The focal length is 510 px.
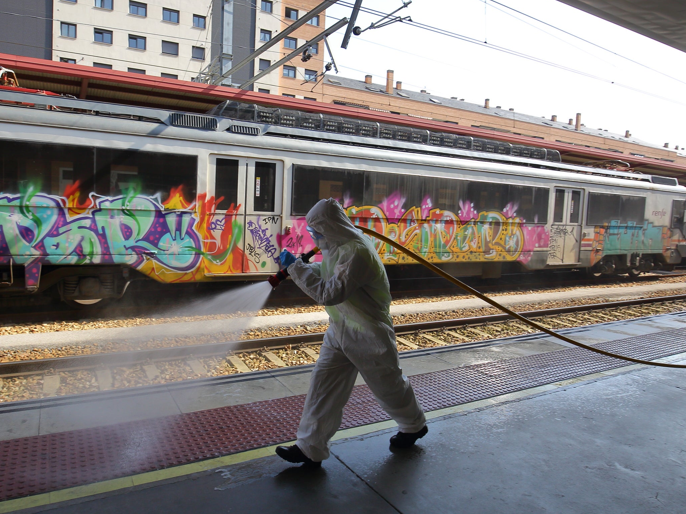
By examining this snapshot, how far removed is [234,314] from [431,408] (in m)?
4.80

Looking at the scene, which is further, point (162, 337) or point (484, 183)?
point (484, 183)

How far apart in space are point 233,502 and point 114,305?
6451mm

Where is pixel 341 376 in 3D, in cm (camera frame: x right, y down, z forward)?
(-2, 77, 327)

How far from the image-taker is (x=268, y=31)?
43.8 m

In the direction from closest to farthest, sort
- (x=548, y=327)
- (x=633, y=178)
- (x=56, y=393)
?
1. (x=56, y=393)
2. (x=548, y=327)
3. (x=633, y=178)

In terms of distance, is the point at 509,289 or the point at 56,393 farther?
the point at 509,289

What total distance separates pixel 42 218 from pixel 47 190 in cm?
42

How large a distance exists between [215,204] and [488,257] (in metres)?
6.93

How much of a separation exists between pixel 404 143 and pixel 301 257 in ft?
26.2

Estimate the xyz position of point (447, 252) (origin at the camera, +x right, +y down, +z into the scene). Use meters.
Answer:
(2.27, -0.10, 11.65)

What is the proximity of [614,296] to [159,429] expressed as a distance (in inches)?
458

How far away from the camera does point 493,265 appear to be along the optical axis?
13.3 metres

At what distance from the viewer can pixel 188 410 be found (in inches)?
160

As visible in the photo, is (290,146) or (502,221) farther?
(502,221)

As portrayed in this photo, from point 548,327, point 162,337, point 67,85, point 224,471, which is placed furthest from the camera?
point 67,85

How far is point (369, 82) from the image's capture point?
2094 inches

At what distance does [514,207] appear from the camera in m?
12.8

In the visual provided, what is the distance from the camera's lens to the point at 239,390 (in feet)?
15.2

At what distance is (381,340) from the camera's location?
319 cm

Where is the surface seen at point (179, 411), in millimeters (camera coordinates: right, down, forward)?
(-1341, 1263, 4011)

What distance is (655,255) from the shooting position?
56.5 feet

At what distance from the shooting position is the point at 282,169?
30.0 ft
